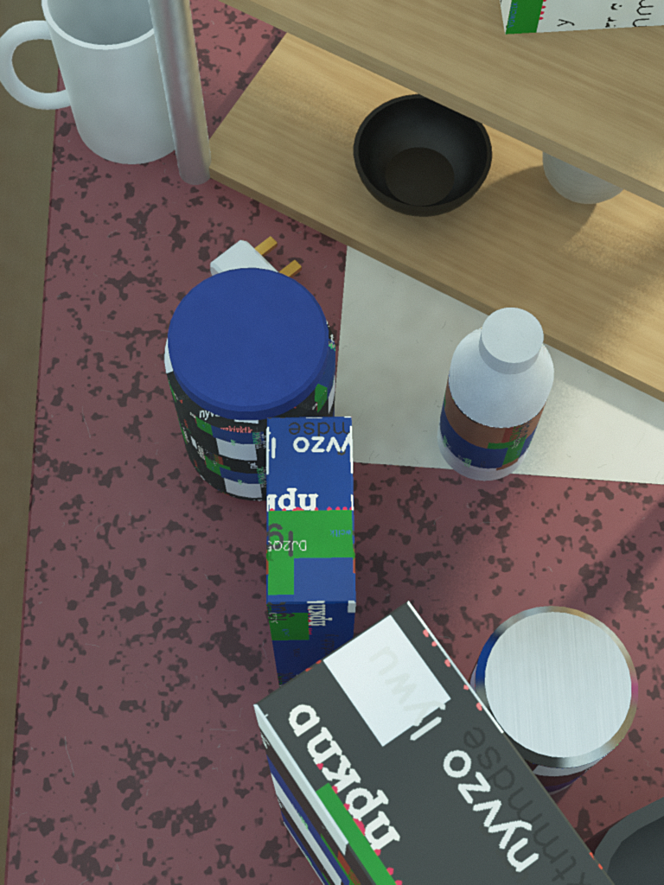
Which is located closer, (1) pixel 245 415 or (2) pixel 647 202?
(1) pixel 245 415

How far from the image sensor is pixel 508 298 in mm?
784

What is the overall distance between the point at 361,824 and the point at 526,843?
48 millimetres

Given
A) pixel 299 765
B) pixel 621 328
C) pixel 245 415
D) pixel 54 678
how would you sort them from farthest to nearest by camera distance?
pixel 621 328
pixel 54 678
pixel 245 415
pixel 299 765

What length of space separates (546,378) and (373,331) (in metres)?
0.15

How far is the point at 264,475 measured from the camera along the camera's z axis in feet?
2.31

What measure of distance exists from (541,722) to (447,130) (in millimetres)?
388

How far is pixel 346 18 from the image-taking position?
0.65 metres

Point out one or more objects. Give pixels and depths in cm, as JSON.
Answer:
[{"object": "can", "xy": [558, 690], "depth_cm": 59.7}, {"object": "box", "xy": [309, 539], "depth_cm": 55.4}]

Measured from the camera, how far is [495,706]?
0.59 metres

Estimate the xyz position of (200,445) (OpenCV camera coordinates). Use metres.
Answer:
(-0.069, 0.002, 0.691)

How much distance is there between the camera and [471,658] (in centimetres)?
71.4

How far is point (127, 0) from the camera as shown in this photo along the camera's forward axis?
79.9cm

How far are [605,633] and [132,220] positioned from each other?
395mm

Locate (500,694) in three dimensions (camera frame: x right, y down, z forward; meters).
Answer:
(0.076, 0.113, 0.596)

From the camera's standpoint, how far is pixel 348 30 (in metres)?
0.64

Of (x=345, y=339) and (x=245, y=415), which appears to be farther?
(x=345, y=339)

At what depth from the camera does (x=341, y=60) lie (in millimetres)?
849
